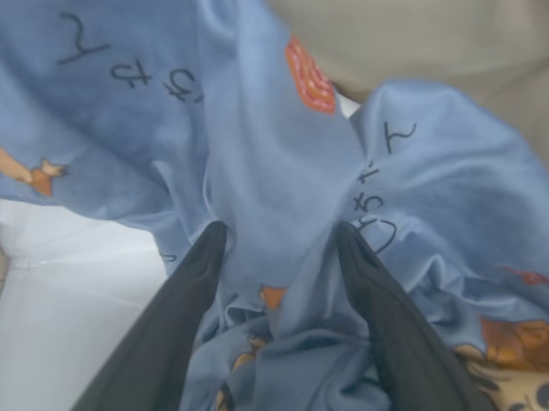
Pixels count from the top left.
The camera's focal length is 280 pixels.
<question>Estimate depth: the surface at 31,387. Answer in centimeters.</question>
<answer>14.8 centimeters</answer>
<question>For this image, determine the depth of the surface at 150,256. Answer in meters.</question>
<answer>0.174 meters</answer>
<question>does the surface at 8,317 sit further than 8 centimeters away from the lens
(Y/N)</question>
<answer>Y</answer>
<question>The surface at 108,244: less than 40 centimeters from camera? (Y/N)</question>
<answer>Y</answer>
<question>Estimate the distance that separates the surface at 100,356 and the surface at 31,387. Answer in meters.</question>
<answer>0.036 meters</answer>
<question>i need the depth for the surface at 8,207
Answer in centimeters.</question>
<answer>17.0 centimeters</answer>
